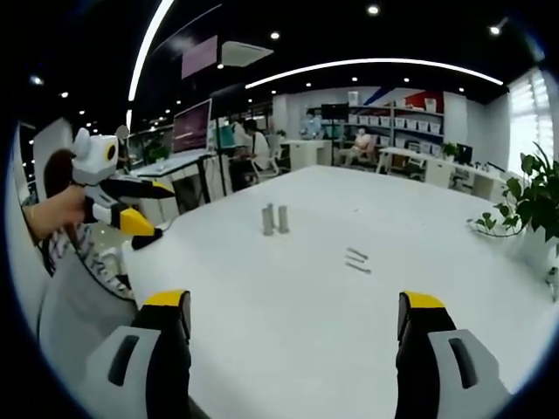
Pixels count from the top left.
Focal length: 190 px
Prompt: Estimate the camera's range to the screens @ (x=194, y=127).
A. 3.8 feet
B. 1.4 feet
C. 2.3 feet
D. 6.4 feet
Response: C

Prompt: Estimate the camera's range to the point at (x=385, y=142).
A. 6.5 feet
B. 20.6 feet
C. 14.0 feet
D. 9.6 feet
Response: C

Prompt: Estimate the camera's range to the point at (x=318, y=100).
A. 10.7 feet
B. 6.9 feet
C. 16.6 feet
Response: C

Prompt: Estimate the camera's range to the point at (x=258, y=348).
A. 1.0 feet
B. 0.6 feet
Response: B

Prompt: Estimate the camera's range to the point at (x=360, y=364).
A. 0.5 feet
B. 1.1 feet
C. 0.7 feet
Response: A

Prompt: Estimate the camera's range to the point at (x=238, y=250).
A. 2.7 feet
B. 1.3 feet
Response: B

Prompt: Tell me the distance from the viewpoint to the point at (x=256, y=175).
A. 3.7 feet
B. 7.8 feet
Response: B

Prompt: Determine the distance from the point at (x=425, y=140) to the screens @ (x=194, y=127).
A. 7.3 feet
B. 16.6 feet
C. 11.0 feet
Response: B

